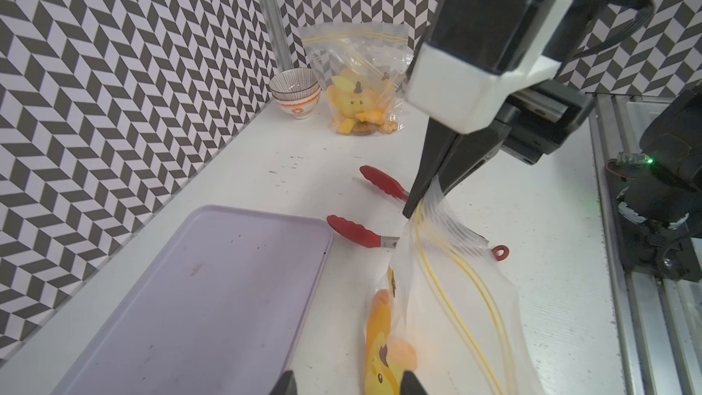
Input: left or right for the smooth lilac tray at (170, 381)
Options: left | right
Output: left
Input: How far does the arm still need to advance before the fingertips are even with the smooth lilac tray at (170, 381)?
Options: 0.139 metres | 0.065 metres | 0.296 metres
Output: 0.139 metres
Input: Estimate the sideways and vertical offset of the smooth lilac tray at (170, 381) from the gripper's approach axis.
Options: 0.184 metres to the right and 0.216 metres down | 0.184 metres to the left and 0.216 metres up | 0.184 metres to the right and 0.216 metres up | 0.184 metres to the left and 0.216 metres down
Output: 0.184 metres to the left and 0.216 metres down
